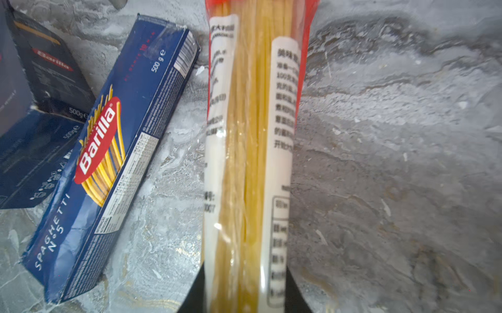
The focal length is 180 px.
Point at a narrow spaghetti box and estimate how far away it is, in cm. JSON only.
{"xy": [65, 257], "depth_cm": 15.4}
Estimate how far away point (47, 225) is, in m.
0.165
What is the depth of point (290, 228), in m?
0.152
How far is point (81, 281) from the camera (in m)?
0.164
